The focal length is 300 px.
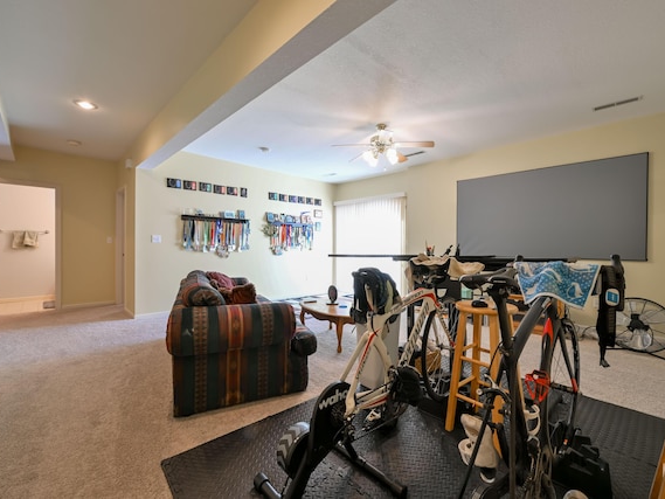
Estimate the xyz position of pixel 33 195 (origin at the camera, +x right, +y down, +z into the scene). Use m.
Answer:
(-6.09, -1.09, 6.18)

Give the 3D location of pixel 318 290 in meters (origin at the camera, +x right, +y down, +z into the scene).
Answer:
(-0.31, 0.94, 6.82)

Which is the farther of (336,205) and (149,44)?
(336,205)

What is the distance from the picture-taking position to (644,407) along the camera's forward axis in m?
2.03

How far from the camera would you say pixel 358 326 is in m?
2.69

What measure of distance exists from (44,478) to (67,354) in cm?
201

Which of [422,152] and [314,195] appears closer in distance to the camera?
[422,152]

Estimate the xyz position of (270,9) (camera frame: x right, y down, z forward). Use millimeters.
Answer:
(-365, -1422, 1775)

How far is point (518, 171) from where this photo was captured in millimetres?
4208

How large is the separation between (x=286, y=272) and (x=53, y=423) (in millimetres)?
4467

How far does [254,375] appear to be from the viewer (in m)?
2.14

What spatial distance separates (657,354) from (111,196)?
26.0ft

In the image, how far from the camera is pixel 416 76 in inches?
102

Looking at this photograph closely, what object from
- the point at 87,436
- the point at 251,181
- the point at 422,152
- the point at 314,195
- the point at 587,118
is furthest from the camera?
the point at 314,195

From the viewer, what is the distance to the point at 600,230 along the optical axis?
3563mm

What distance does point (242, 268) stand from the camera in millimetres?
5588

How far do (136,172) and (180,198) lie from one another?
2.26 feet

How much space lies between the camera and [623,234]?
3.42 metres

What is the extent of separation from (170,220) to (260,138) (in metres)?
2.00

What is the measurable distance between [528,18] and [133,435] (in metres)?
3.57

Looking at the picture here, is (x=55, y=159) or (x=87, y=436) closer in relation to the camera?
(x=87, y=436)

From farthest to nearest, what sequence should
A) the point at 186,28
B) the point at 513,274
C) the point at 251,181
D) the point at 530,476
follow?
the point at 251,181 > the point at 186,28 > the point at 513,274 > the point at 530,476

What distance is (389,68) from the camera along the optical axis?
2490 mm
